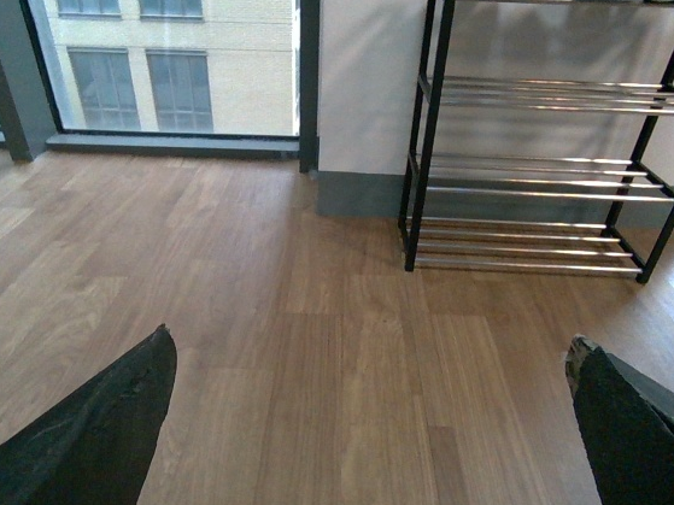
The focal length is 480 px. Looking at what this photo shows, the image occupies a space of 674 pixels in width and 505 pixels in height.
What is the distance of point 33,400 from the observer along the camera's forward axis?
0.709m

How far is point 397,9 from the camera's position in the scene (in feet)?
3.104

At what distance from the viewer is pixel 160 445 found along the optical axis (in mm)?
656

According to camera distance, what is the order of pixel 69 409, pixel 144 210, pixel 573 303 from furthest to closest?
1. pixel 144 210
2. pixel 573 303
3. pixel 69 409

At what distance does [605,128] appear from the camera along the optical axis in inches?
42.22

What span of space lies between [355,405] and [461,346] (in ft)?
0.734

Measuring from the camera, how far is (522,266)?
1.030 m

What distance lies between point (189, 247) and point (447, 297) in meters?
0.571

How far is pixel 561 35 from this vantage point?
0.958 meters

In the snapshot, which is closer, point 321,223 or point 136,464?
point 136,464

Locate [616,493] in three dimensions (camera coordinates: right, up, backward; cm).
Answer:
(4.9, -4.2, -8.5)

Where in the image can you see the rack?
(421,130)

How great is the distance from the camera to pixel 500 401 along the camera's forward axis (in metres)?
0.728

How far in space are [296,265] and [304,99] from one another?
1.734ft

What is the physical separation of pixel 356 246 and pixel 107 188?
74.5 cm

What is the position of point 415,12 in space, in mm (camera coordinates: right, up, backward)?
(155, 476, -946)

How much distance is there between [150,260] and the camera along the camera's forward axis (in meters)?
1.024

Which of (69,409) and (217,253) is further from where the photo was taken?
(217,253)
